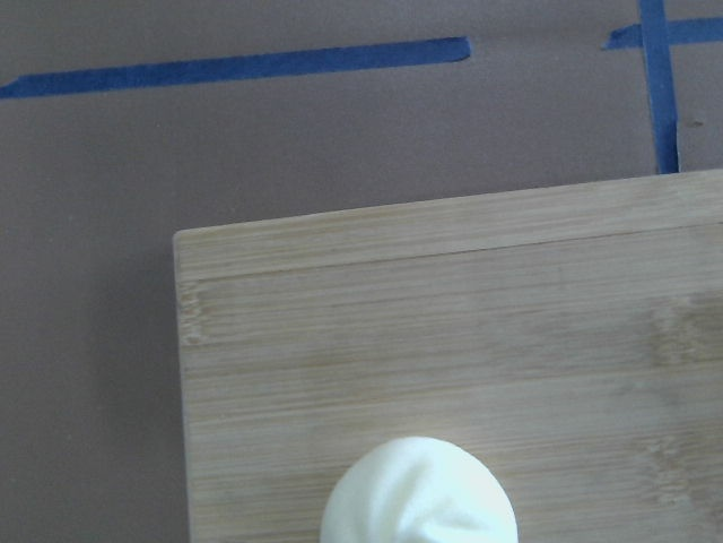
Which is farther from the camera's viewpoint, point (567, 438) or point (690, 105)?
point (690, 105)

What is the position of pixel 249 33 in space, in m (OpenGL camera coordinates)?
(-0.046, 0.096, -0.213)

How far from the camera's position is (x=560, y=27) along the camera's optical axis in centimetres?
20.7

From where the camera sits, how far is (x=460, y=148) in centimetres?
20.4

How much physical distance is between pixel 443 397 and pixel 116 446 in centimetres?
12.4

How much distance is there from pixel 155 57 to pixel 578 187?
0.174m

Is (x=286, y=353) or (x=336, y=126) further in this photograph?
(x=336, y=126)

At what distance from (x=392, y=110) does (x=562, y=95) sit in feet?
0.218

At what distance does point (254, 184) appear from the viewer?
0.676 feet

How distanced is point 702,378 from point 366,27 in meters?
0.178

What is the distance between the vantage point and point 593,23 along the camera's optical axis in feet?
0.679

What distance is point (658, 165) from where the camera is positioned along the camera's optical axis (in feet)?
0.654

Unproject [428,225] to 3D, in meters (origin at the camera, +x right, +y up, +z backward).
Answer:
(0.023, 0.016, -0.185)

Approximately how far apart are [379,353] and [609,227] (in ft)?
0.299

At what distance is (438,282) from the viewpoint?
182 mm

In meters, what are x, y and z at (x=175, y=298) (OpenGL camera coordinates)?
(-0.072, -0.011, -0.202)

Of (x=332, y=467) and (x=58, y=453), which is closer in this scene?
(x=332, y=467)

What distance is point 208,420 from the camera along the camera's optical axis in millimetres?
180

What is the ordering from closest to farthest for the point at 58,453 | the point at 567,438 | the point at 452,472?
the point at 452,472, the point at 567,438, the point at 58,453

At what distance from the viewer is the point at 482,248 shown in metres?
0.183

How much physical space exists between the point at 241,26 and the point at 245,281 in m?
0.107

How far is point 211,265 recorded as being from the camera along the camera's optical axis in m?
0.187

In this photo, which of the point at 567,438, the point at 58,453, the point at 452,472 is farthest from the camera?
the point at 58,453
